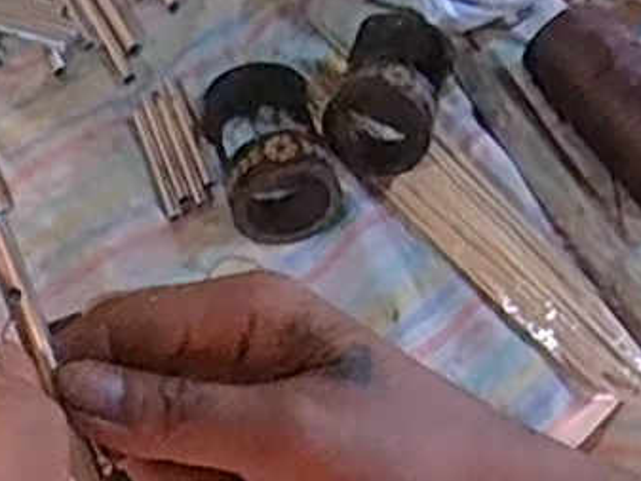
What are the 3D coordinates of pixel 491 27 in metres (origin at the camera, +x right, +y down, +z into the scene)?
(0.118, -0.149, 0.790)

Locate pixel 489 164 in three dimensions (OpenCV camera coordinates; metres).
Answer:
(0.106, -0.047, 0.709)

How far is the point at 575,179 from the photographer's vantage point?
0.719 meters

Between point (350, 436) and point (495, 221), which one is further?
point (495, 221)

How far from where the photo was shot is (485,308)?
65.1 cm

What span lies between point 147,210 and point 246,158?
7.6 centimetres

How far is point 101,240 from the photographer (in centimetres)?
65.5

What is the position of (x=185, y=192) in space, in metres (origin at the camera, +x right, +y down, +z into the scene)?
(-0.087, -0.030, 0.681)

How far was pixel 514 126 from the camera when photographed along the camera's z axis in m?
0.737

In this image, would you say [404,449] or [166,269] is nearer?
[404,449]

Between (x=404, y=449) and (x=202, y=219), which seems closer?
(x=404, y=449)

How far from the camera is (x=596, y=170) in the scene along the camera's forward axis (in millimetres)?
729

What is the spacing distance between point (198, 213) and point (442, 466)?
16.60 inches

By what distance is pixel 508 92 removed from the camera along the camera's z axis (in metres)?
0.751

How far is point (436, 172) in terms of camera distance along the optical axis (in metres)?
0.697

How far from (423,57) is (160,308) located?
1.632 feet

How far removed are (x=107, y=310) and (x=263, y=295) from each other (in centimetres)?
4.2

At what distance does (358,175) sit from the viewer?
69.4cm

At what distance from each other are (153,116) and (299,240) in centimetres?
13.6

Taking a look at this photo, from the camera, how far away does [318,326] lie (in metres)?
0.278

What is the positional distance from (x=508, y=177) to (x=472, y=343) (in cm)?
12.3
